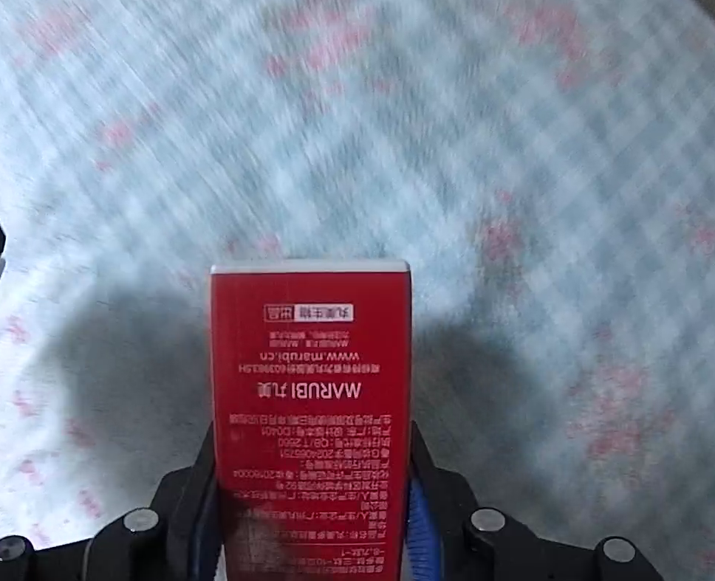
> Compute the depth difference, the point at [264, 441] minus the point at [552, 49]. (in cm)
-7.0 cm
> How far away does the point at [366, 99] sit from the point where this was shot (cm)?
16.1 cm
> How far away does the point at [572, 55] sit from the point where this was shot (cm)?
15.6 cm
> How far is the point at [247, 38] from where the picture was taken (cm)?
16.6 cm
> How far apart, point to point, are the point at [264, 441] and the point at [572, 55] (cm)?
18.3 cm
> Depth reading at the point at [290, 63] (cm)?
16.4 cm
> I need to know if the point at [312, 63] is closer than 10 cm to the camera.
no
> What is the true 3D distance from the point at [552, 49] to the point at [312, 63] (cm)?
9.9 cm
